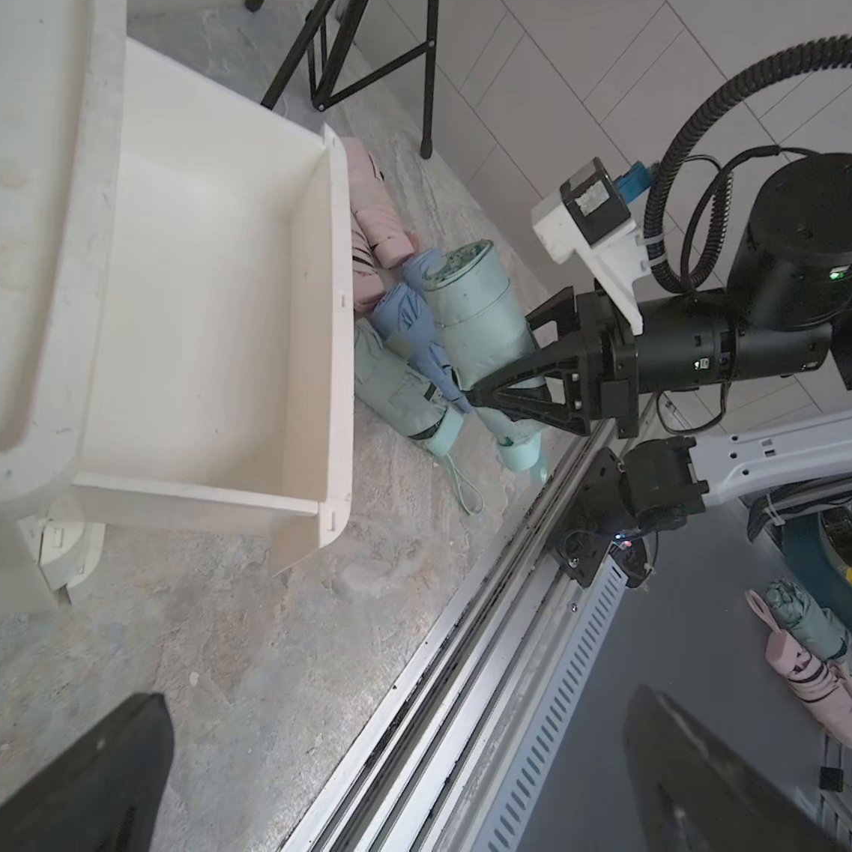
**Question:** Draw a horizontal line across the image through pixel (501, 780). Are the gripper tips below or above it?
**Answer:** above

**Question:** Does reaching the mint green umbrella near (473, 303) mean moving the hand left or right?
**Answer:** right

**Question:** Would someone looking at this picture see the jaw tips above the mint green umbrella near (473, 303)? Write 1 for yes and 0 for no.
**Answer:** 0

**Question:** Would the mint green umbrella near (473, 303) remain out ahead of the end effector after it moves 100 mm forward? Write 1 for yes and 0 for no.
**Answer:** 1

